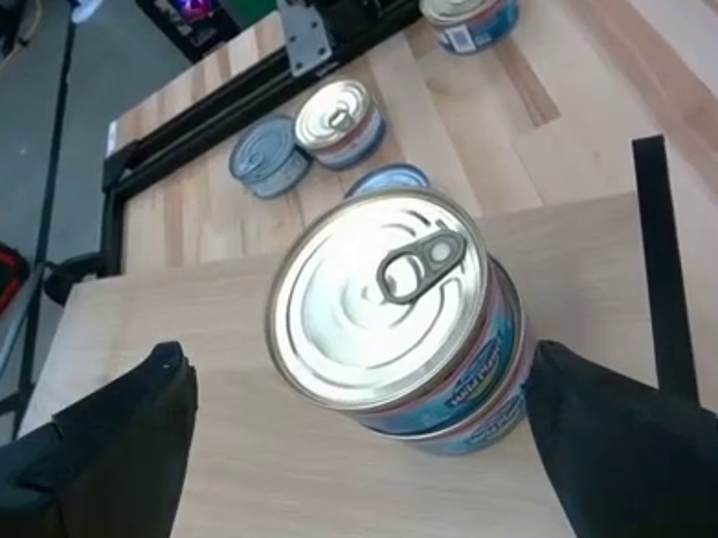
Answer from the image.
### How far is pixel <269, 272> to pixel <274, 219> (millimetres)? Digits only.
260

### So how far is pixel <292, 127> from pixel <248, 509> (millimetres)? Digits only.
406

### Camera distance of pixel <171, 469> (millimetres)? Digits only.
89

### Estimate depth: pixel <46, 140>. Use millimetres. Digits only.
3020

